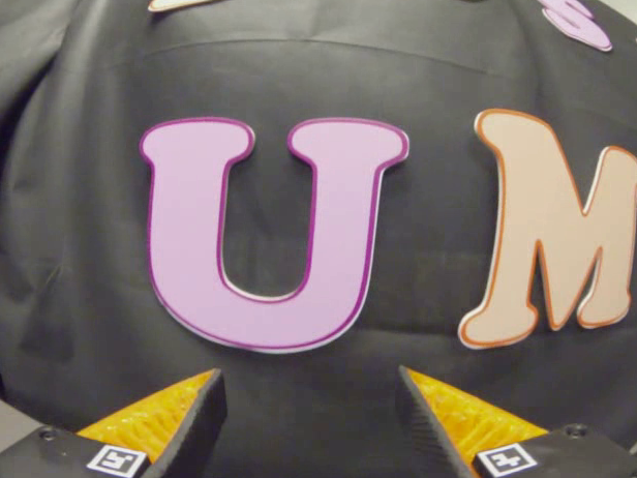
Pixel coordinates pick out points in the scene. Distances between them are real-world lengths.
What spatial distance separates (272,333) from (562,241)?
1.316 ft

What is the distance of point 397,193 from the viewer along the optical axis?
378mm

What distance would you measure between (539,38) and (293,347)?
66.1 cm

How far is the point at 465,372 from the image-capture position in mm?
384

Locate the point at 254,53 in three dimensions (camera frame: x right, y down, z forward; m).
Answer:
(-0.087, -0.290, 0.391)

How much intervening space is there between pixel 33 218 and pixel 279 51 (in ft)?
1.605

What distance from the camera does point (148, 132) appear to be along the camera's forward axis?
39.8 centimetres

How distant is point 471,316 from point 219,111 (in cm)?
43.1

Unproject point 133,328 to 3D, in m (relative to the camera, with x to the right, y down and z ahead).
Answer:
(-0.255, 0.140, 0.403)

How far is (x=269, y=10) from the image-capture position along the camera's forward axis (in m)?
0.392

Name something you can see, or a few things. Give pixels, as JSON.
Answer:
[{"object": "small square printed marker", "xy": [116, 461]}]

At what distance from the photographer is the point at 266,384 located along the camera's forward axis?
39.6 centimetres

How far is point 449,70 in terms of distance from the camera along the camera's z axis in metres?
0.375

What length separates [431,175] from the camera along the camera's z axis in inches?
14.78

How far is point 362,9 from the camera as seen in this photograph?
0.384 m
